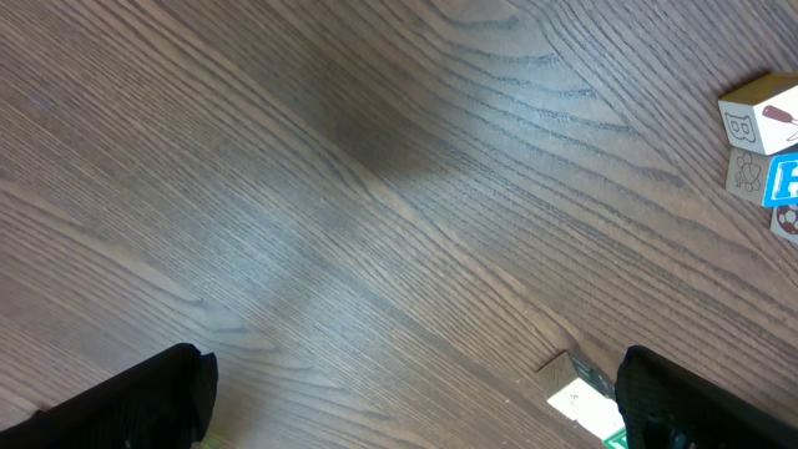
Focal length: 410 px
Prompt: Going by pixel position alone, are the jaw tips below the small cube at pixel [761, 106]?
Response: Yes.

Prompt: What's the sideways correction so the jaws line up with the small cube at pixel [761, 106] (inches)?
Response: About 7.3 in to the right.

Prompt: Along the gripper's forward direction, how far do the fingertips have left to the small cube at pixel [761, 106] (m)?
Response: Approx. 0.142 m.

